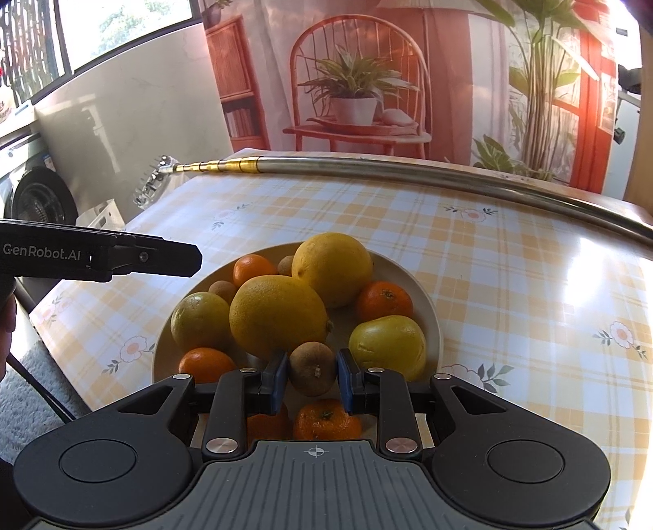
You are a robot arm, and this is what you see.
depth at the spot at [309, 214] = 37 centimeters
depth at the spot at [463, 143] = 66 centimeters
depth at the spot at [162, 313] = 27 centimeters
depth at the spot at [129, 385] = 21 centimeters
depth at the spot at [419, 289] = 21 centimeters
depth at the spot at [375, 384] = 9 centimeters
